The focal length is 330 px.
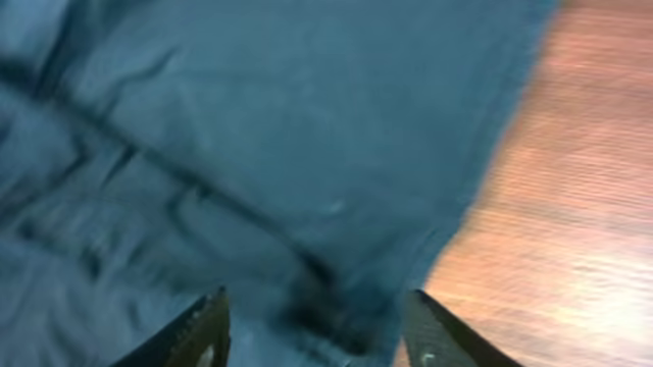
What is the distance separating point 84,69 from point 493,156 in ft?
0.78

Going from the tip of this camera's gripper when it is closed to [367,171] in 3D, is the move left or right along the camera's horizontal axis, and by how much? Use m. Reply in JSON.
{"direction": "right", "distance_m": 0.022}

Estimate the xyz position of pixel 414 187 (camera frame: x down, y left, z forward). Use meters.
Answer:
(0.002, -0.044, 0.159)

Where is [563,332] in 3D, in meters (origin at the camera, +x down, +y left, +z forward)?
(0.065, -0.104, 0.141)

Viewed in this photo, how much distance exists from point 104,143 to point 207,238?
0.09 m

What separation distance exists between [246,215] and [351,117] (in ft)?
0.24

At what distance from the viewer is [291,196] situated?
16.7 centimetres

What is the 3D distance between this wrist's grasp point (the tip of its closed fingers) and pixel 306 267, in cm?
6.8

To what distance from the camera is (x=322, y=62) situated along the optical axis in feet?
0.57

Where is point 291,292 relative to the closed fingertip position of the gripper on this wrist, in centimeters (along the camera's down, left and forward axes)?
(1.9, 1.6, 6.7)

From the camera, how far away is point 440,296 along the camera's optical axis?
0.15m

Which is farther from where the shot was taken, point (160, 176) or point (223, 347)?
point (160, 176)

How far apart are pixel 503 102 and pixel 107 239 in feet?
0.72

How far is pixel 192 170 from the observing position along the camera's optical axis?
17.9cm

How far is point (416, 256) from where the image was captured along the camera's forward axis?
0.507 feet

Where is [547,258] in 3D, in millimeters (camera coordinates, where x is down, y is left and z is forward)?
(34, -99, 146)

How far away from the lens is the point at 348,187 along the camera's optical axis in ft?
0.54

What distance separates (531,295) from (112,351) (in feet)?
0.70

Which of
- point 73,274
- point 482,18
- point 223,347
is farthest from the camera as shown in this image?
point 73,274

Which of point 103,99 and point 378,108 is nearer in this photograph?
point 378,108

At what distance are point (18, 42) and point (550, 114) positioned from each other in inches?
12.06

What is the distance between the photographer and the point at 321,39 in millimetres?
174

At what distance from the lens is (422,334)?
79 mm

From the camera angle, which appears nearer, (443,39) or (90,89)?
(443,39)

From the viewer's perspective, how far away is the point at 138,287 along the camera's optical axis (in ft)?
0.58

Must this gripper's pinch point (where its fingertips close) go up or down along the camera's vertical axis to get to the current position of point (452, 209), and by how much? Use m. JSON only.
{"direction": "up", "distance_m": 0.022}

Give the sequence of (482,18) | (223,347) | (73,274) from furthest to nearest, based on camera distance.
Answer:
(73,274) > (482,18) > (223,347)
